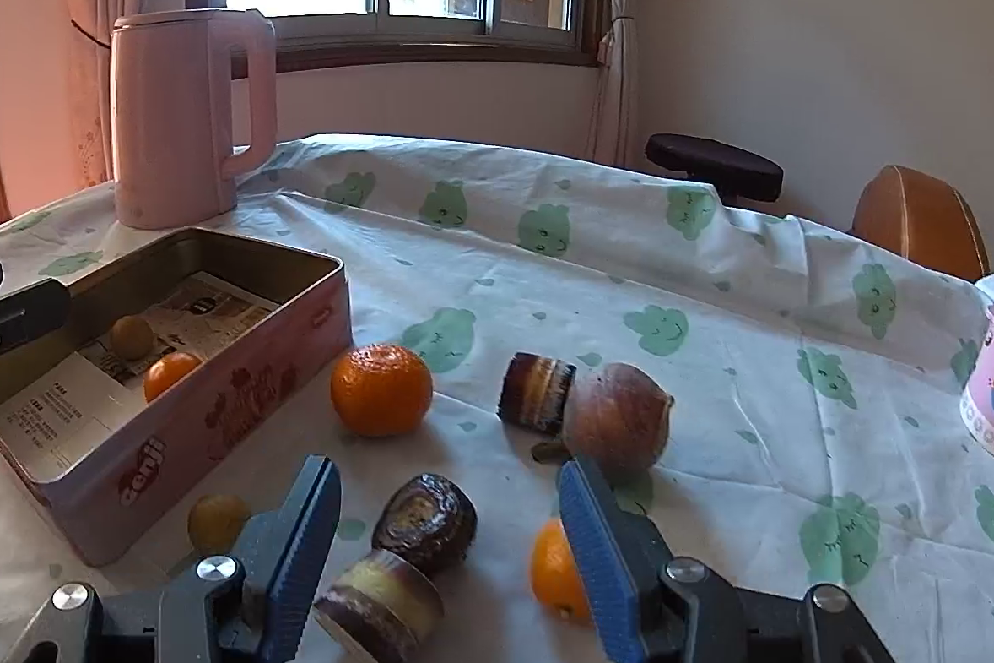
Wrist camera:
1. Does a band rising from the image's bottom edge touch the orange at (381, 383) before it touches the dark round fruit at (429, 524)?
No
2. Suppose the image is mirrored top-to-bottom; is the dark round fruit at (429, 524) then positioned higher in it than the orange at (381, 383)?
Yes
